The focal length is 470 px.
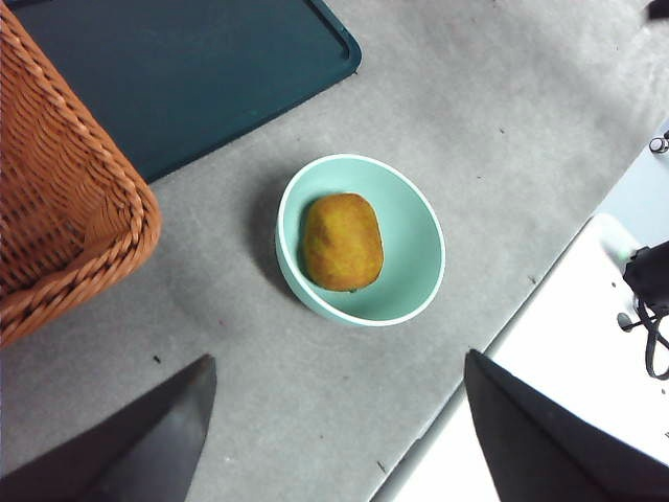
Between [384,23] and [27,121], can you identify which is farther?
[384,23]

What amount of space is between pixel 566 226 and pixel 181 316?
0.374 m

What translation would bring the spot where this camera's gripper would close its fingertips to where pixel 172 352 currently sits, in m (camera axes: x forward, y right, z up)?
(0.165, -0.103, -0.032)

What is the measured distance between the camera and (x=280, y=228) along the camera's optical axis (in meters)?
0.290

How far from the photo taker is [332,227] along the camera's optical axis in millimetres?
314

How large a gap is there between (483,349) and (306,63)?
282 mm

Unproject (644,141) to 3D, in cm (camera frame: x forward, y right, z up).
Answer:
(59.1, 37.5, 13.6)

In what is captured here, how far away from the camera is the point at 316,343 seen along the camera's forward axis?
328 millimetres

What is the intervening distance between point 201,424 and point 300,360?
0.211 meters

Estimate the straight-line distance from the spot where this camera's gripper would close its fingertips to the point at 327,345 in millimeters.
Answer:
211

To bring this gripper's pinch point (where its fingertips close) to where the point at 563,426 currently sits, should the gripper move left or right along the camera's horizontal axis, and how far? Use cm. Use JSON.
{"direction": "right", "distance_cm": 3.8}

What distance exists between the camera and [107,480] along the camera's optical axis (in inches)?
2.96

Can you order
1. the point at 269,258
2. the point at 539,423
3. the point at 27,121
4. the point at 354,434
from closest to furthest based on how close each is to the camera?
the point at 539,423 < the point at 27,121 < the point at 354,434 < the point at 269,258

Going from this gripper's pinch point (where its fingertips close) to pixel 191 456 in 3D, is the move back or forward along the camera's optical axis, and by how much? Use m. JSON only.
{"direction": "back", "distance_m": 0.017}

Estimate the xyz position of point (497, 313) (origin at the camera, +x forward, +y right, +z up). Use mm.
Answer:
(400, 130, -52)

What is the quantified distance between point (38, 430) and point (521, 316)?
1.155 ft

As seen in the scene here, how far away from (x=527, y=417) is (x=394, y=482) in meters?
0.257

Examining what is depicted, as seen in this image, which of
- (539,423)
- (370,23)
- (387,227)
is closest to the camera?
(539,423)

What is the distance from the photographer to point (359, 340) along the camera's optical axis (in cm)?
34.2

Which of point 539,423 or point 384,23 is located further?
point 384,23

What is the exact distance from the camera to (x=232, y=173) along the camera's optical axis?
34.9cm

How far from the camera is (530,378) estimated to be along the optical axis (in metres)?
0.387

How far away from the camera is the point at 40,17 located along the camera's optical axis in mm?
327

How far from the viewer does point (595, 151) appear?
1.778ft

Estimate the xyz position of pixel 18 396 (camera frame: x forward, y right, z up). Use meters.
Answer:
(0.250, -0.170, -0.076)

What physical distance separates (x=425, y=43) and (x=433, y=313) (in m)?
0.289
